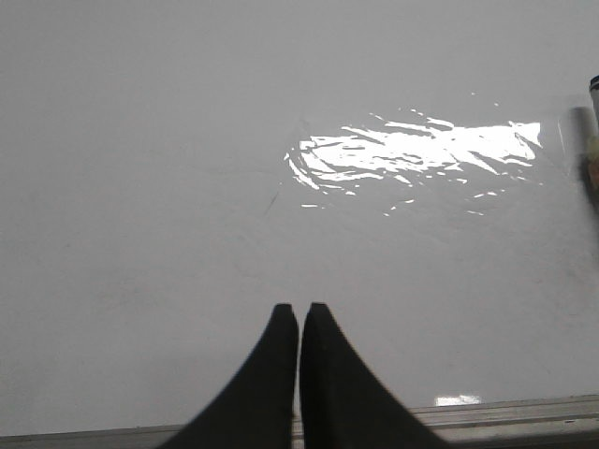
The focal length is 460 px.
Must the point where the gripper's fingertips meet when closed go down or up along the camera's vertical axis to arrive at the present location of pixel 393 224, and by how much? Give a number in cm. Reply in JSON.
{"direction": "up", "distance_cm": 2.1}

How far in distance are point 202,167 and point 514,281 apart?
20.1 cm

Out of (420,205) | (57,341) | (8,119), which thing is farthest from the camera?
(8,119)

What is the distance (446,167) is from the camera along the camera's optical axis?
301mm

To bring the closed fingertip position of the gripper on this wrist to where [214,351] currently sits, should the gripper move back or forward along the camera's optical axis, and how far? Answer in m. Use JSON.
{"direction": "forward", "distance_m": 0.136}

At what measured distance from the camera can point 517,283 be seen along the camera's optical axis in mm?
268

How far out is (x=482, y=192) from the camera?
0.962 ft

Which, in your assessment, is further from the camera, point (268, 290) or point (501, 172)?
point (501, 172)

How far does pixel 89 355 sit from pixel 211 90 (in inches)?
7.23

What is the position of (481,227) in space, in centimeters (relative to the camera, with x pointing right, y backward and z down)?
(11.1, -28.2, 1.3)

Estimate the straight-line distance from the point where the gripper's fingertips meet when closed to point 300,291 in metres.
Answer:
0.15

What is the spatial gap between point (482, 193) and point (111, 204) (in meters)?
0.23

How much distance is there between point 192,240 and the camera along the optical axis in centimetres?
27.9

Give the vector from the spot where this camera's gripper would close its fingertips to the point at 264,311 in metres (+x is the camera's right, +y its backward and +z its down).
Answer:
(-0.020, -0.146, 0.027)

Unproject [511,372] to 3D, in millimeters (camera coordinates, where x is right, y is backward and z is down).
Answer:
(113, -248, 89)

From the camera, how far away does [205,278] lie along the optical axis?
0.27 meters

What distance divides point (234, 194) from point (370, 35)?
159mm

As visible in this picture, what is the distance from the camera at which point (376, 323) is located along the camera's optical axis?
0.26 meters

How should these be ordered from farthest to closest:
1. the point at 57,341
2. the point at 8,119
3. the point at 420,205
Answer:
the point at 8,119 → the point at 420,205 → the point at 57,341

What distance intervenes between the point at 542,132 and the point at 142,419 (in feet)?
0.98

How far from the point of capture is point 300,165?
0.30 m

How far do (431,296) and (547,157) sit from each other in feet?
0.41

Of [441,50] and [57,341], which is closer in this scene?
[57,341]

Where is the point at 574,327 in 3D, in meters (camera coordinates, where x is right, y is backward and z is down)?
(0.152, -0.258, 0.068)

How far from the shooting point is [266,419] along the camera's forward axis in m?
0.07

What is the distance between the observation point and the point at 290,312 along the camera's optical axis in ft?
0.35

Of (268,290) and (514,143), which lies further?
(514,143)
